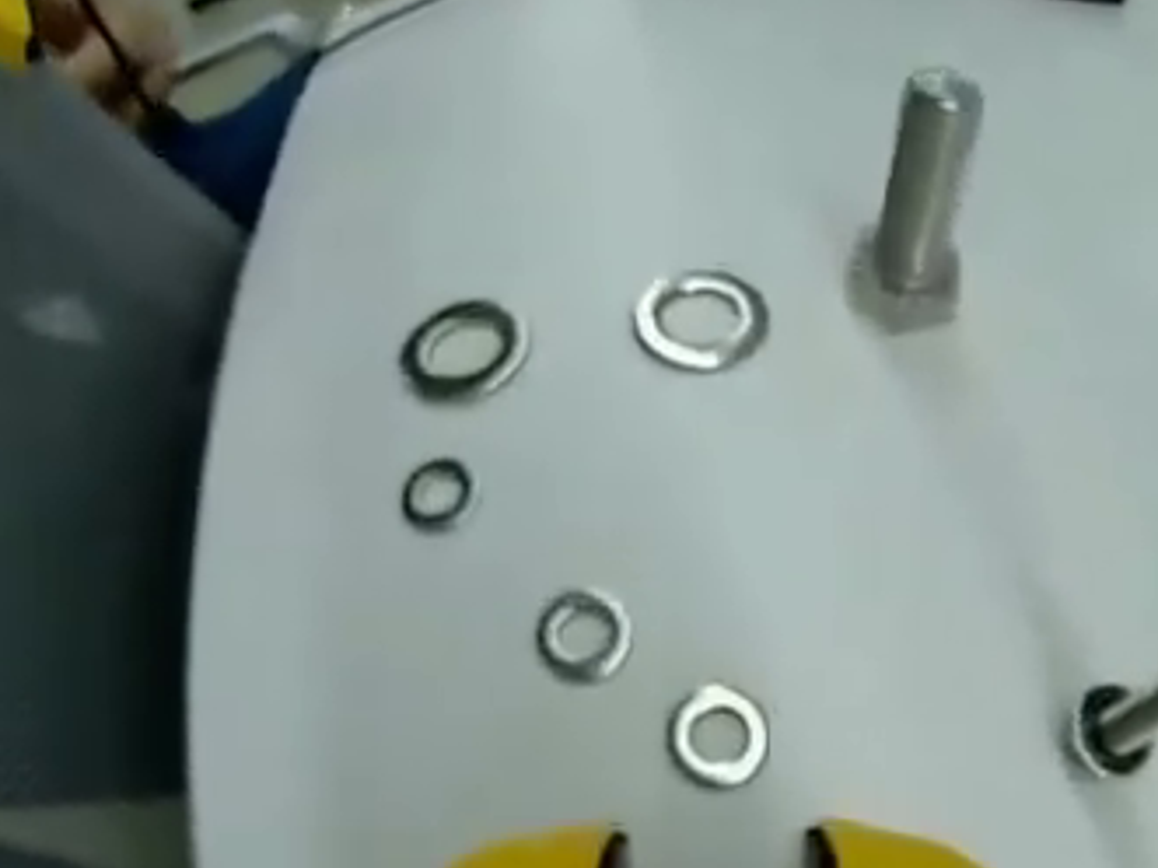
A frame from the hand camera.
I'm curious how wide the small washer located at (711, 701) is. Maybe 0.019 m.
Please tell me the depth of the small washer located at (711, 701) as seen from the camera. Somewhere near 0.139 m.
